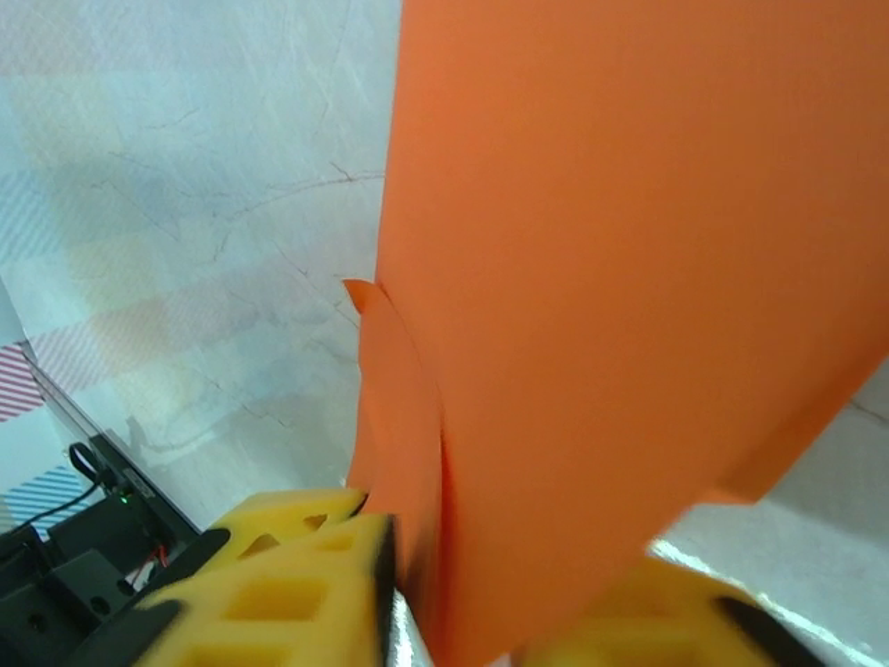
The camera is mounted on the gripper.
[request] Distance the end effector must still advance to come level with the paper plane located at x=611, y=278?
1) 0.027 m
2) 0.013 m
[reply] 2
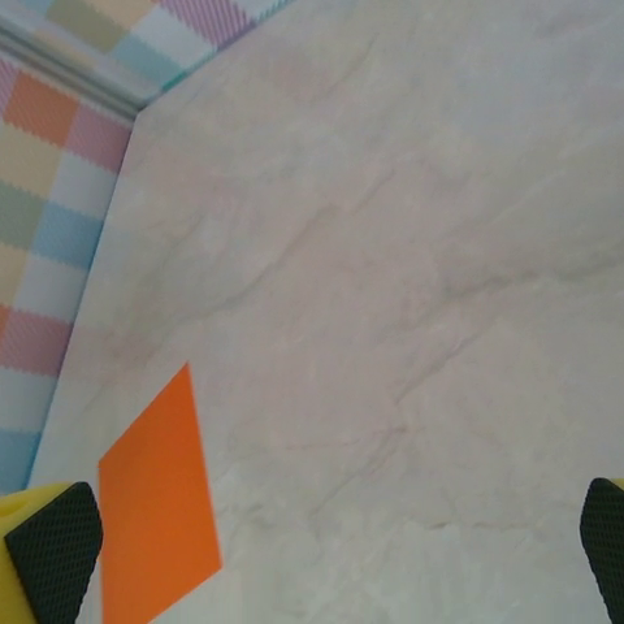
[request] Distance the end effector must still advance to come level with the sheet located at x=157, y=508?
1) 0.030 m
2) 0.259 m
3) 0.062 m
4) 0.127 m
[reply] 2
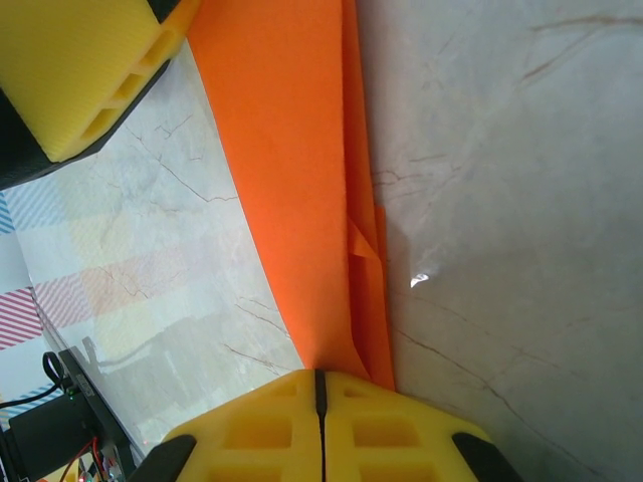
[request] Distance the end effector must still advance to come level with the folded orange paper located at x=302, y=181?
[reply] 0.006 m
